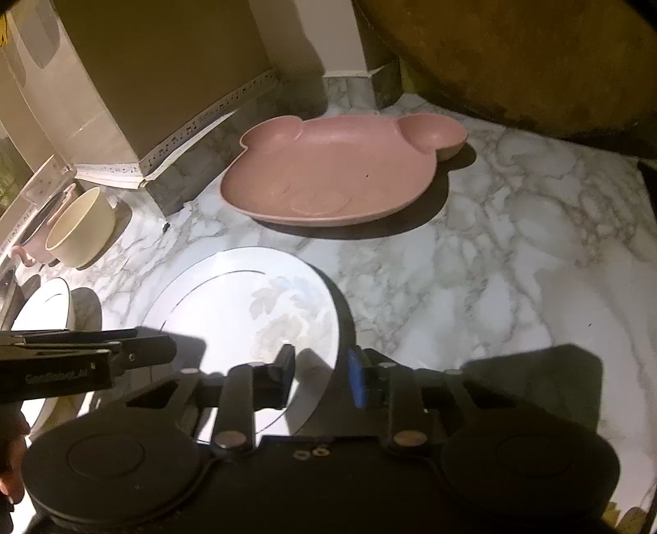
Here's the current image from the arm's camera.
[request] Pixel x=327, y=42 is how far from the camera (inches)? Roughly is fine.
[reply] Looks like 12 in.
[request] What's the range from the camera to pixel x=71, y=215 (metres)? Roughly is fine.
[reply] I'd estimate 0.34 m.
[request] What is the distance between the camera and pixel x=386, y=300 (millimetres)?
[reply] Close to 193 mm.
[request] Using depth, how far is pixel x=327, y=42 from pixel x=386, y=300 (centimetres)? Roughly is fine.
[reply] roughly 33 cm
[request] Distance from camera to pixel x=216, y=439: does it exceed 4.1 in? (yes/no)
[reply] No
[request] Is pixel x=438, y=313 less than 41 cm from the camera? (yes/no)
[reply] Yes
